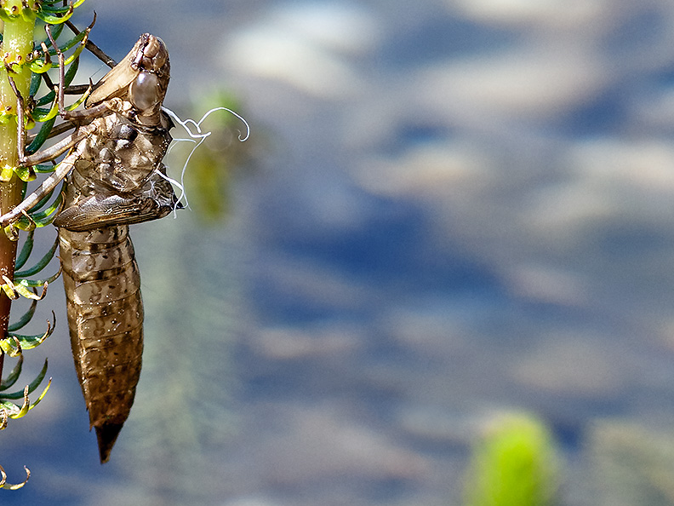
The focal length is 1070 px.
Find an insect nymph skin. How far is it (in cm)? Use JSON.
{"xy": [102, 230], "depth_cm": 10.0}
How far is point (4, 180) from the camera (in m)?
0.084
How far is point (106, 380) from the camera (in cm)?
10.2
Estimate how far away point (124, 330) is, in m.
0.102
